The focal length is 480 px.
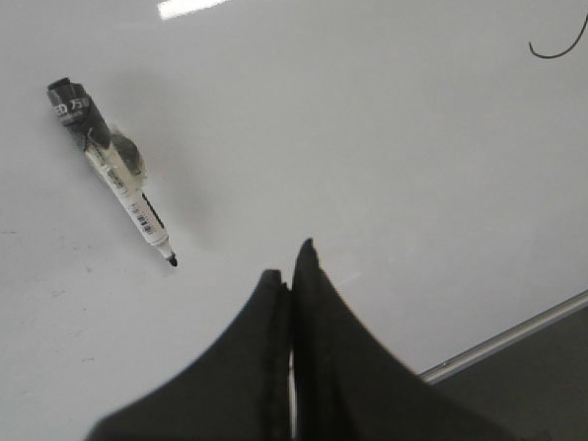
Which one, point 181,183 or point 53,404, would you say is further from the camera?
point 53,404

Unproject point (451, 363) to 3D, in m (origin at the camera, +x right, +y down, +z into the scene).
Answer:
(0.146, 0.132, 0.460)

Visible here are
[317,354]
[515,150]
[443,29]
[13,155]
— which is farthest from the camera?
[515,150]

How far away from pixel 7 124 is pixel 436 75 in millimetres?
290

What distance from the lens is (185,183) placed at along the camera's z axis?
332mm

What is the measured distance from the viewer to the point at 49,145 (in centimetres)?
29.9

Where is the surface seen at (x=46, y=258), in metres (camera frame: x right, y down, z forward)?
(-0.163, 0.025, 0.323)

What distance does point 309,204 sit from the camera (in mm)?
364

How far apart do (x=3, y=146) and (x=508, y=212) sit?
384 mm

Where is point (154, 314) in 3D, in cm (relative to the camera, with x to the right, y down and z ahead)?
(-10.2, 6.8, 36.0)

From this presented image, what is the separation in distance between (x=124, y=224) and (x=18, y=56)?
11.9 centimetres

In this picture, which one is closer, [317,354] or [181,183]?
[317,354]

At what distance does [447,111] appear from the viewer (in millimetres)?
370

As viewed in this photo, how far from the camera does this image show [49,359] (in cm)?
34.9

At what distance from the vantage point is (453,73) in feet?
1.182

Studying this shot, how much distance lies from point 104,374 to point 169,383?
1.079 ft

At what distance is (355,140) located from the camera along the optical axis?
14.05 inches

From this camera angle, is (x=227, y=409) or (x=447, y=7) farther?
(x=447, y=7)

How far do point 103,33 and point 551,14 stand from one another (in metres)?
0.326

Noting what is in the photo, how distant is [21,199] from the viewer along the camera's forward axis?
0.306 metres

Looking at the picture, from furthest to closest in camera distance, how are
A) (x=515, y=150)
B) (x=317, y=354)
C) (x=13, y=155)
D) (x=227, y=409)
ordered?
1. (x=515, y=150)
2. (x=13, y=155)
3. (x=317, y=354)
4. (x=227, y=409)

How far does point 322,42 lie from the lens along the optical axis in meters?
0.325

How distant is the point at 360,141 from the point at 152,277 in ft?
0.593
